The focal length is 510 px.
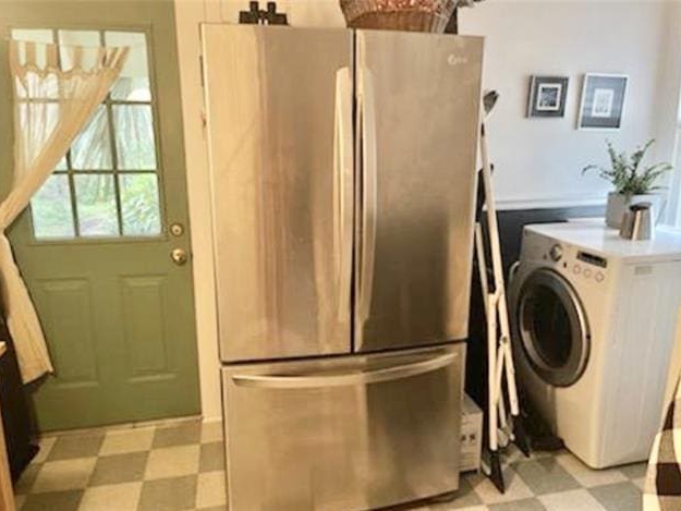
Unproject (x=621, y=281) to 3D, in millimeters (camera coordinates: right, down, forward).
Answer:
(1095, 102, 1971)

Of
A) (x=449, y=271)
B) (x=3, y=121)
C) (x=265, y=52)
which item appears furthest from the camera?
(x=3, y=121)

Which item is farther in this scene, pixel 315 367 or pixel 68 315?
pixel 68 315

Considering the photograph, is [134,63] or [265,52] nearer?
[265,52]

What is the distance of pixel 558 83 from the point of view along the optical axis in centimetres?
262

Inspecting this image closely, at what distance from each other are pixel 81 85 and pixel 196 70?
0.47 metres

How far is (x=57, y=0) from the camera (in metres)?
2.04

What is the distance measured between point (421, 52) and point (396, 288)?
0.76 m

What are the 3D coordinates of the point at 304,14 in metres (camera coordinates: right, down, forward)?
(-0.16, -1.05, 2.20)

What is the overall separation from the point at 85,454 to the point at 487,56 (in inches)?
106

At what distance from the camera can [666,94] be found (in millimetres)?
2785

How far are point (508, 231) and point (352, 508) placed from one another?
1603mm

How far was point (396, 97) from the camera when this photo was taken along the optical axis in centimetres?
158

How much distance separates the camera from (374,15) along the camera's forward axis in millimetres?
1660

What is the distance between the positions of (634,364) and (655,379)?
0.16 meters

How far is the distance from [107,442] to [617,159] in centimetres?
300

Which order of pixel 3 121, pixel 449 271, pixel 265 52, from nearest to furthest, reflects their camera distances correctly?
pixel 265 52 → pixel 449 271 → pixel 3 121

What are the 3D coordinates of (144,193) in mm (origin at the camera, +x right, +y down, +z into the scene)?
(-888, -281, 2298)

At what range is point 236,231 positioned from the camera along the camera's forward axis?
157cm

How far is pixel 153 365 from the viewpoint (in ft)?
8.12

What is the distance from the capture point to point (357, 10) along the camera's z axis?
1.71 metres

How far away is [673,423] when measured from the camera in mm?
1070

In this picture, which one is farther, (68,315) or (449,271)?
(68,315)
